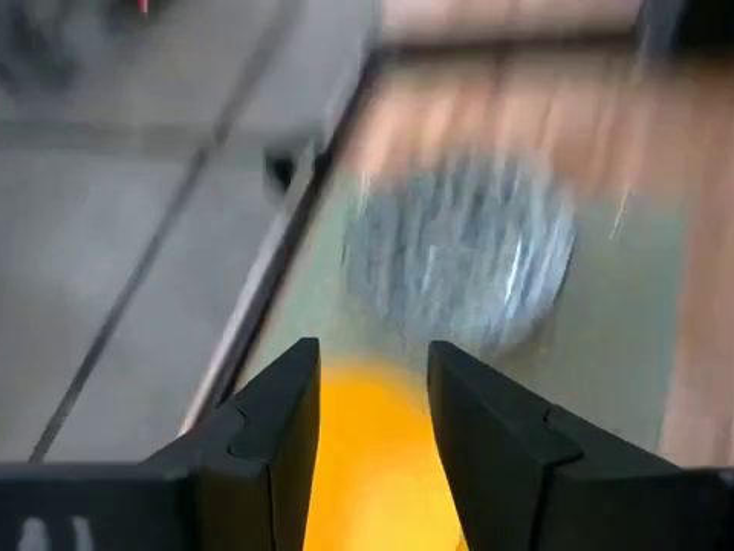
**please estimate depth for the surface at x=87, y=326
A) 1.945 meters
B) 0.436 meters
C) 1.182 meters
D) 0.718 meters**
A

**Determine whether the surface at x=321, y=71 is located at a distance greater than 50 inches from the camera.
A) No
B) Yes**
B

